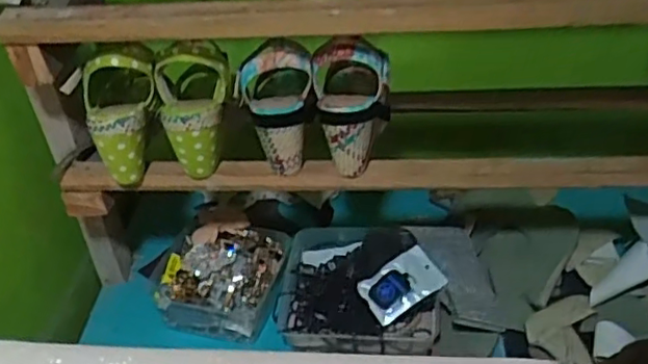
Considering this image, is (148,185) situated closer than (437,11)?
No

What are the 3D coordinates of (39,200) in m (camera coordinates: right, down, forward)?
(-0.373, 0.024, 0.866)

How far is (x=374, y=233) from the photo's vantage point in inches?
36.36

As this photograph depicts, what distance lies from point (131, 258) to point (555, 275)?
0.615 m

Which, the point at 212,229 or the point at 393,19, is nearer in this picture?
the point at 393,19

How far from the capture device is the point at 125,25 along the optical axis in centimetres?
64.3

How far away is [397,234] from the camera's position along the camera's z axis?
0.902m

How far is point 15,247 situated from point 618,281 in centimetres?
76.5

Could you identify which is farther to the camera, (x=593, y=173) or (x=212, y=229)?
(x=212, y=229)

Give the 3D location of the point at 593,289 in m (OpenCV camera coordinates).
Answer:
(0.335, 0.134, 0.836)

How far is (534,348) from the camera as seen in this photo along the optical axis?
80.9cm

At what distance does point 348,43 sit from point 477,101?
0.278 metres

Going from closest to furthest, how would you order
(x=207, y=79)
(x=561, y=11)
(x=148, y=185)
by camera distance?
(x=561, y=11) < (x=148, y=185) < (x=207, y=79)

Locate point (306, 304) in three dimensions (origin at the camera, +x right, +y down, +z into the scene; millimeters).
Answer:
(-22, 153, 836)

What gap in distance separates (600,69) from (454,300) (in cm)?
38.2

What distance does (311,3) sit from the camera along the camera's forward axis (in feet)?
2.039

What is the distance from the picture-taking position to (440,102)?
878mm

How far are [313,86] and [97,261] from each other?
440mm

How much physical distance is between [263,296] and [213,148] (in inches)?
9.14

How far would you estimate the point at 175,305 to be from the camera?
850 mm

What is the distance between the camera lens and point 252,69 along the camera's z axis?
2.299 feet

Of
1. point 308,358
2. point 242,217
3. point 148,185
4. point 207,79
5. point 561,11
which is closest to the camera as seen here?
point 561,11

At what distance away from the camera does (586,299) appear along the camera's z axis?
0.855 meters
